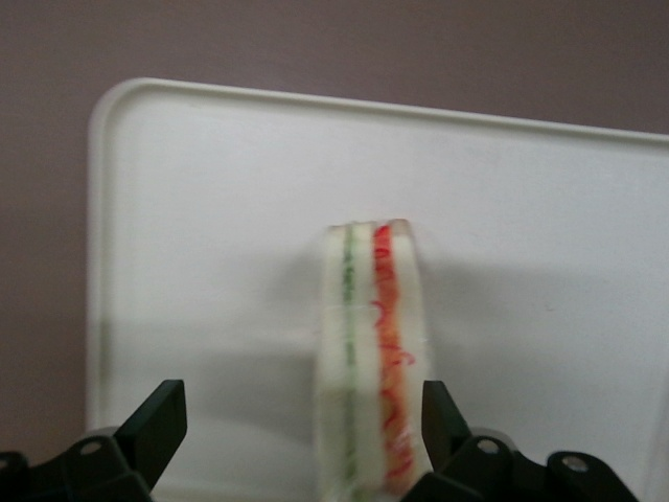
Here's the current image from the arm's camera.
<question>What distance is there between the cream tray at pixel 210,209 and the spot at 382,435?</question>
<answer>roughly 15.7 cm</answer>
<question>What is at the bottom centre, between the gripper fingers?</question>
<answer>a wrapped sandwich</answer>
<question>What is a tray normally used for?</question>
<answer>holding or carrying items</answer>
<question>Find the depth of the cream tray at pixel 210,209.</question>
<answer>It's roughly 24.2 cm from the lens.</answer>
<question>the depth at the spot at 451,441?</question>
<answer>That's 11.3 cm.</answer>
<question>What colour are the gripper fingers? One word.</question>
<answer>Black</answer>
